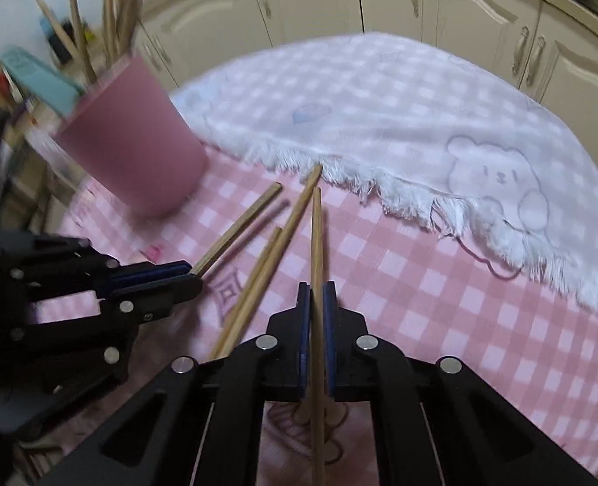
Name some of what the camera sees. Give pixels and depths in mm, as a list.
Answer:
- white fringed towel (393, 106): 178 mm
- pink checked cloth (467, 303): 118 mm

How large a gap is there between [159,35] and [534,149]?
1129 millimetres

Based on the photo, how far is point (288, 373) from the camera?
0.072 meters

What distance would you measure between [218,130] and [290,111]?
0.064 meters

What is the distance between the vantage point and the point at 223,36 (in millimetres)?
792

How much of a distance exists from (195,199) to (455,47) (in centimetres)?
82.8

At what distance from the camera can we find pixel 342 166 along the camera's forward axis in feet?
0.534

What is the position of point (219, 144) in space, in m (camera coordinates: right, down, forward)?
(-0.066, -0.079, 0.203)

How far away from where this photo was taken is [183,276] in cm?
13.9

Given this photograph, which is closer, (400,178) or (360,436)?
(360,436)

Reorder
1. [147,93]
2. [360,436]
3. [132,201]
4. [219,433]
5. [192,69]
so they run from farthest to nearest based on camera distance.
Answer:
1. [192,69]
2. [132,201]
3. [147,93]
4. [360,436]
5. [219,433]

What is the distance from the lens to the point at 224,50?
0.845 meters

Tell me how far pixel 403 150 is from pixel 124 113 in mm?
177

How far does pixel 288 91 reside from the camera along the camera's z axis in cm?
21.4

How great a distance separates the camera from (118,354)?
86 mm

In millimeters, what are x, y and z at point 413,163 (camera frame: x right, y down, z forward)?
(72, -50, 154)

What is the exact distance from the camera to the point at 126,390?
142mm

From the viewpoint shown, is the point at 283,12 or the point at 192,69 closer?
the point at 283,12
